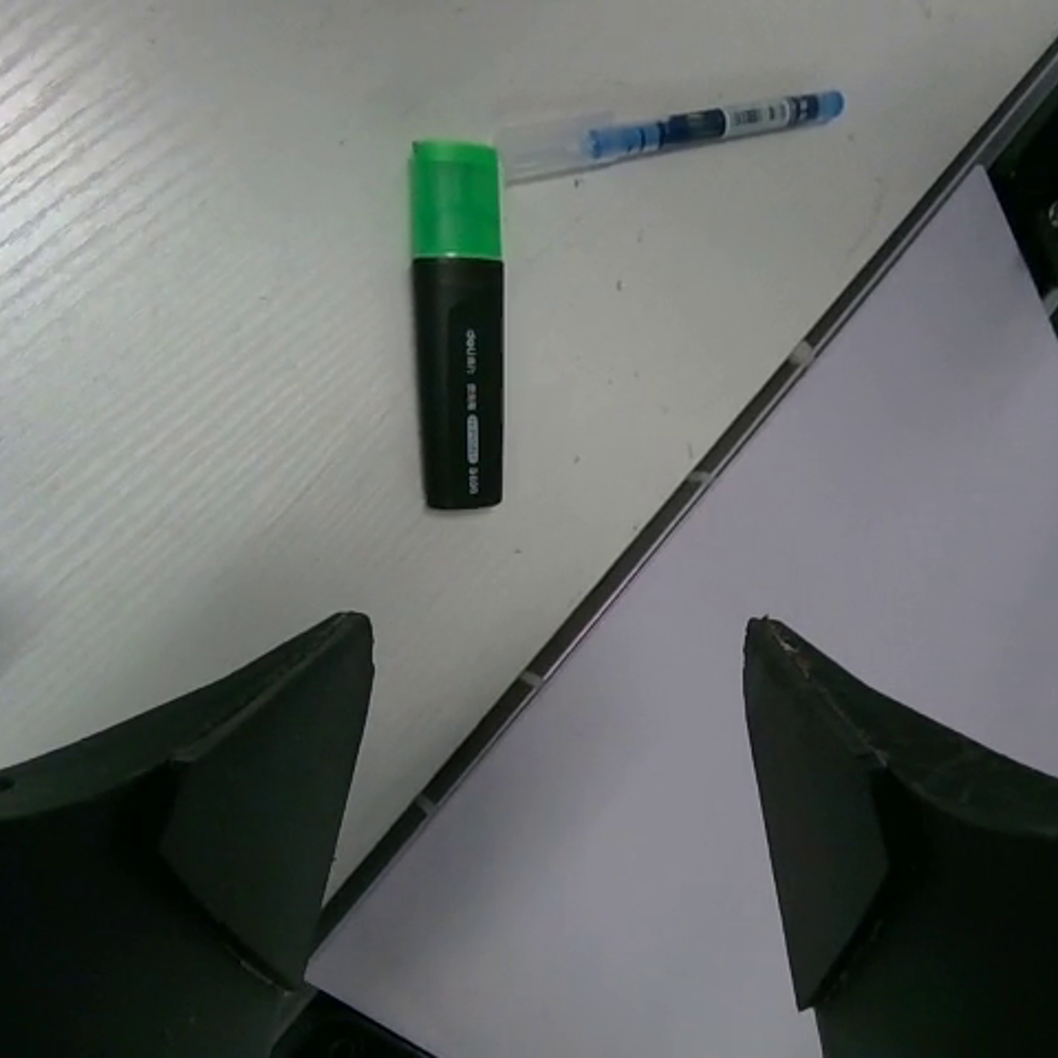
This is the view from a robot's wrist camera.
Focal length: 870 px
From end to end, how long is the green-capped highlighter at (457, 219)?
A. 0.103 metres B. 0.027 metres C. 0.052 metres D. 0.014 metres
A

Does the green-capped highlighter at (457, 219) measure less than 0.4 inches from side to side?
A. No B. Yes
A

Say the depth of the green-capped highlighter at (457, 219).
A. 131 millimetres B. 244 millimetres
B

